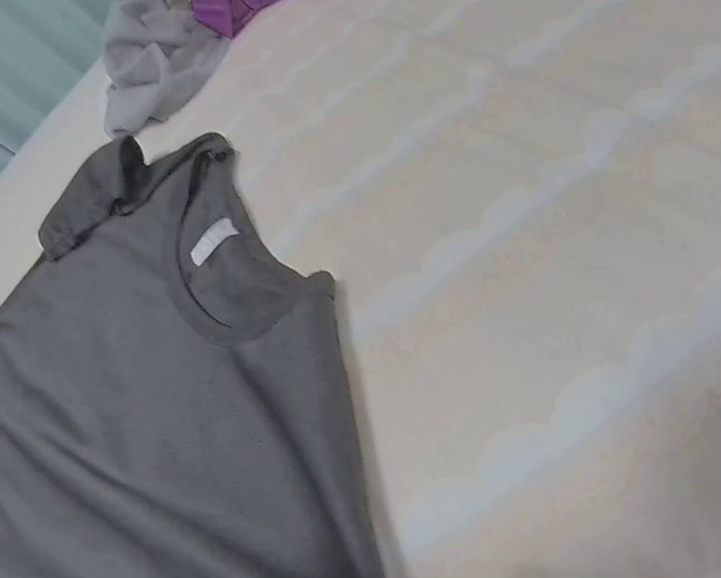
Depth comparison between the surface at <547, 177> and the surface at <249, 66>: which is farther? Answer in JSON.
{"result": "surface at <249, 66>"}
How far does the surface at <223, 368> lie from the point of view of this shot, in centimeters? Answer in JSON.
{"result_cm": 19.6}
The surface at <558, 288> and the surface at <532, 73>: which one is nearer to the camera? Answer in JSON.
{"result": "surface at <558, 288>"}
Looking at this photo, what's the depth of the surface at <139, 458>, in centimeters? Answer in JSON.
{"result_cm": 18.8}
